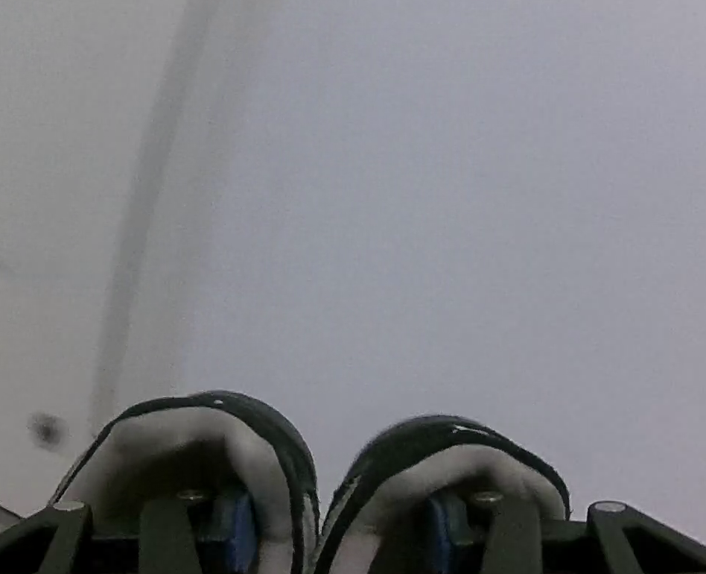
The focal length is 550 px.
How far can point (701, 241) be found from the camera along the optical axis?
1.697 feet

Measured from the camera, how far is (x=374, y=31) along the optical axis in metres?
0.582

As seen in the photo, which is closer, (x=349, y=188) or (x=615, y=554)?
(x=615, y=554)

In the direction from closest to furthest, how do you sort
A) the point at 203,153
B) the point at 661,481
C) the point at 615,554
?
1. the point at 615,554
2. the point at 661,481
3. the point at 203,153

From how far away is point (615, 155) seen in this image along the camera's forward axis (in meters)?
0.538

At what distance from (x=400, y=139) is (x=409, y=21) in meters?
0.145

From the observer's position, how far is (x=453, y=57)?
1.865 feet

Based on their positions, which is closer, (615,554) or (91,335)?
(615,554)

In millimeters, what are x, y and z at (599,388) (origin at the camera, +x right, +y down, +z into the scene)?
(259, 104, 534)

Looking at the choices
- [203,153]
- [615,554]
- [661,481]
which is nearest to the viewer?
[615,554]

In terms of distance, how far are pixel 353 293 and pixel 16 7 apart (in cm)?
66.5

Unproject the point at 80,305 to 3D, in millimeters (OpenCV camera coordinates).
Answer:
(-308, 17, 576)

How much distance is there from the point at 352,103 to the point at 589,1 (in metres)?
0.308

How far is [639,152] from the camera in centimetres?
53.3

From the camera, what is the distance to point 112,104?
59.2cm

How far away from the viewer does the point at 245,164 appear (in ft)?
1.968

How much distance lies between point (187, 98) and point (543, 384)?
513 millimetres

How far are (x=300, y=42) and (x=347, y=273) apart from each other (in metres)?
0.273

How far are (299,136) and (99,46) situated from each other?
0.297 meters

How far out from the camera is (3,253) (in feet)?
1.970

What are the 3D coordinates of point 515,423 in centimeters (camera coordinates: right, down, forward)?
(17.0, 14.0, 54.9)

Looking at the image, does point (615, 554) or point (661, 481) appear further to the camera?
point (661, 481)

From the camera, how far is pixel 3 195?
611 mm
